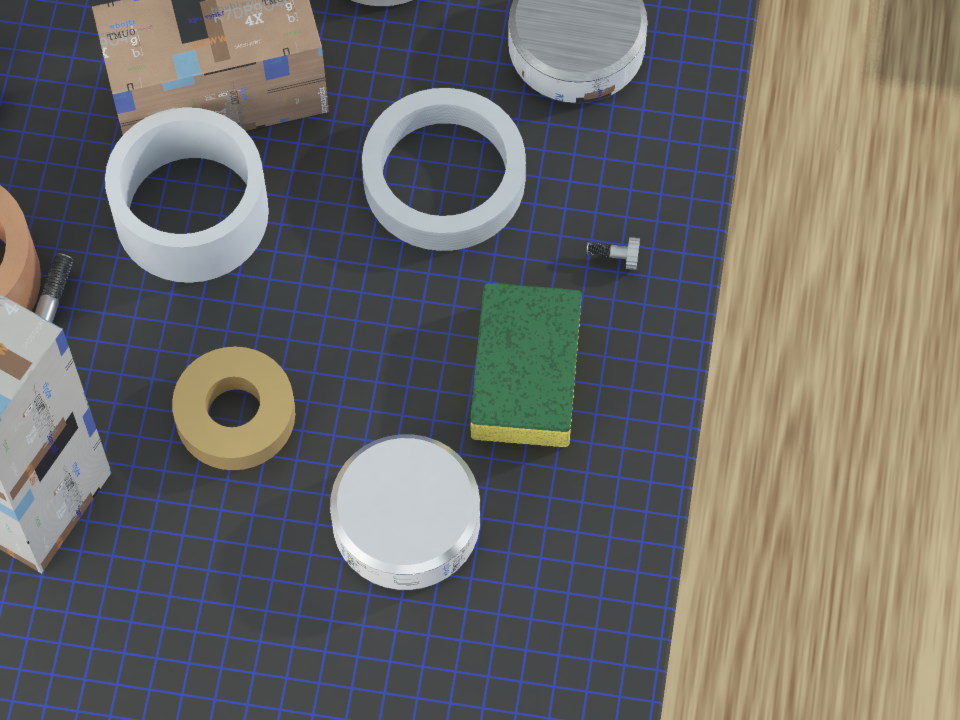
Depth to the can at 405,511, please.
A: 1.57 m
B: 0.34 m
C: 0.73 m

A: 1.57 m

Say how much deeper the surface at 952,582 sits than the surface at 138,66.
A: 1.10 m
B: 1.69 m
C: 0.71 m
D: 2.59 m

C: 0.71 m

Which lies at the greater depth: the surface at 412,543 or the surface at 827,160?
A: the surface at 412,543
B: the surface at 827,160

B: the surface at 827,160

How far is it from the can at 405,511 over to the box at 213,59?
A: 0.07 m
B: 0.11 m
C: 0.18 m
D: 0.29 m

D: 0.29 m

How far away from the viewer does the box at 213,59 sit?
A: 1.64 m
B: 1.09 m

A: 1.64 m

